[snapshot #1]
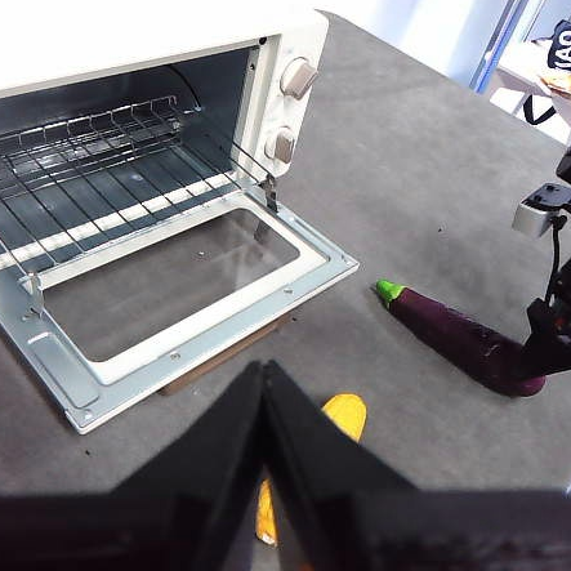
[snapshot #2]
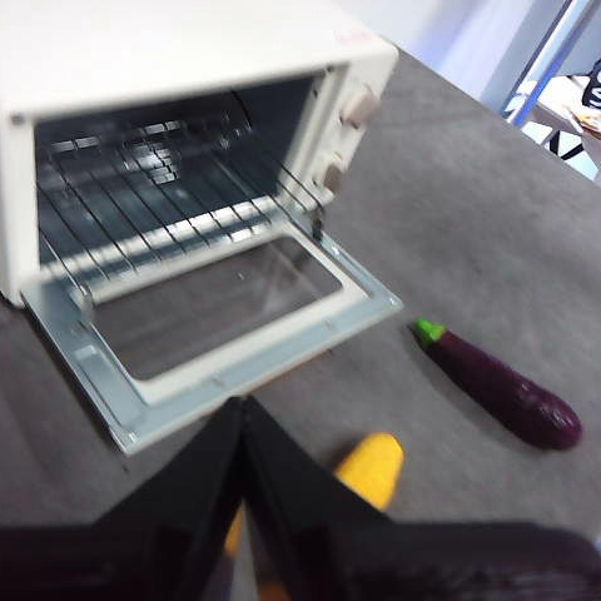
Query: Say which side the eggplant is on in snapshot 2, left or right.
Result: Right
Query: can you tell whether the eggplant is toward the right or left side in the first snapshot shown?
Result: Right
